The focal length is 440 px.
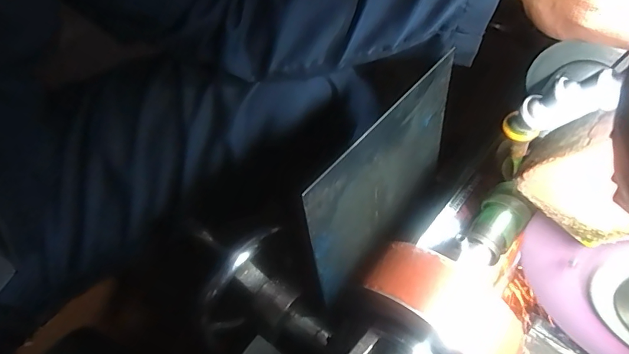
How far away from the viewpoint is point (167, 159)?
43.2 centimetres

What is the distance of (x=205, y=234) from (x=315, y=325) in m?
0.122

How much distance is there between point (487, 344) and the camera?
0.583 feet

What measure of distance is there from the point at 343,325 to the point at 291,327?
4.5 centimetres

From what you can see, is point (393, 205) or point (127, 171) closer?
point (393, 205)

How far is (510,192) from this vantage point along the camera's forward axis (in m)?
0.240

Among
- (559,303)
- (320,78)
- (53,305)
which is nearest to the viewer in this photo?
(559,303)

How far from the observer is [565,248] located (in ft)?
0.774

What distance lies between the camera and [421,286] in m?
0.185

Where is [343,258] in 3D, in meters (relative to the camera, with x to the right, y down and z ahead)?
(0.023, 0.063, 0.343)

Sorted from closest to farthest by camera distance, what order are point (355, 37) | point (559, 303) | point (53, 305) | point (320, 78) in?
1. point (559, 303)
2. point (355, 37)
3. point (320, 78)
4. point (53, 305)

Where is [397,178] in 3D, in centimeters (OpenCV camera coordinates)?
(6.7, 0.1, 35.7)

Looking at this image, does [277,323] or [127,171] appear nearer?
[277,323]

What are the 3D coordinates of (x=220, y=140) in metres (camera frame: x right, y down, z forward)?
(-0.089, -0.035, 0.417)

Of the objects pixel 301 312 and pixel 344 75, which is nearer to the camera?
pixel 301 312

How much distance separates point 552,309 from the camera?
0.884ft

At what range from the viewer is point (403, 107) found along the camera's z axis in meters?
0.302

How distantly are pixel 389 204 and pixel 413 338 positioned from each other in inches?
7.28

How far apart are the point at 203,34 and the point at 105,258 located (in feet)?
0.863

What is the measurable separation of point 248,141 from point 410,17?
18.1 cm

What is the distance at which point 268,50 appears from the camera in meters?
0.374

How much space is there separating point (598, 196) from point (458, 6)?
0.184 meters

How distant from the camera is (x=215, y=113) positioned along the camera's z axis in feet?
1.369
